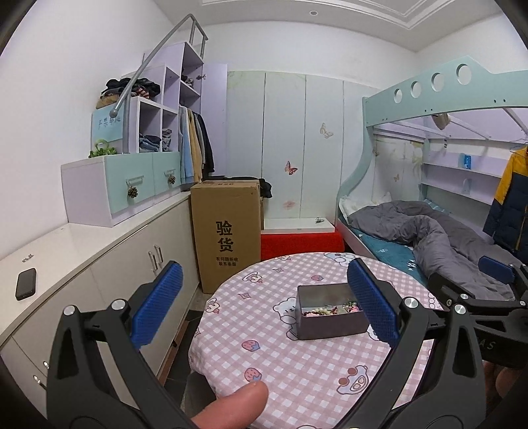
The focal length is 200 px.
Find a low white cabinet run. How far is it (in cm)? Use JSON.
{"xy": [132, 261], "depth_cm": 65.1}
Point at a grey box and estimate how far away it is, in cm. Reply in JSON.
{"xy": [312, 295], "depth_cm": 39.1}
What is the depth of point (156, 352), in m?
0.67
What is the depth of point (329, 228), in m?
1.74
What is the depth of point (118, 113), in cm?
76.5
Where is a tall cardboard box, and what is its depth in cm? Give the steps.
Location: (226, 209)
Endpoints: (194, 238), (260, 233)
Size in the image = √((260 − 194)² + (238 − 233)²) = 66 px
Physical size ≈ 45.0 cm
Depth = focal length × physical size / size in the image = 200 × 45.0 / 66 = 136.4 cm
